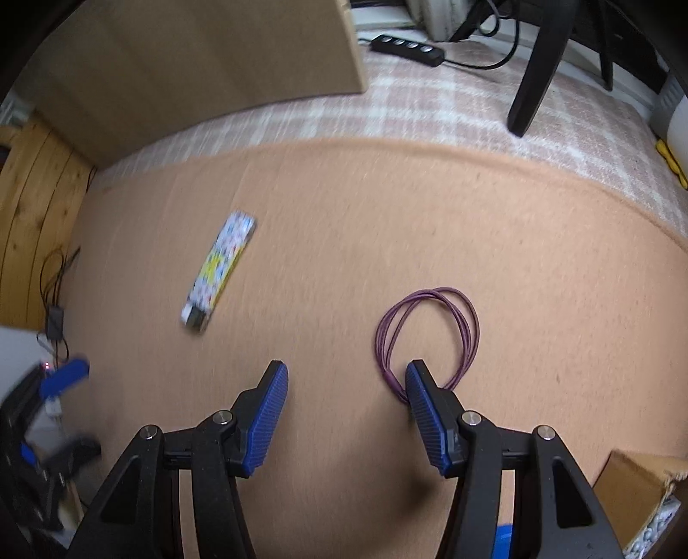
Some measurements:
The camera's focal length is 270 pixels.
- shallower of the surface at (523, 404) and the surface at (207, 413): The surface at (523, 404)
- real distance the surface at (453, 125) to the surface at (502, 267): 4in
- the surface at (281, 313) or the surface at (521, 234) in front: The surface at (521, 234)
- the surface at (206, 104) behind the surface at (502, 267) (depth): 3in
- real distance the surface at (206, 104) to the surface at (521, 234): 11in
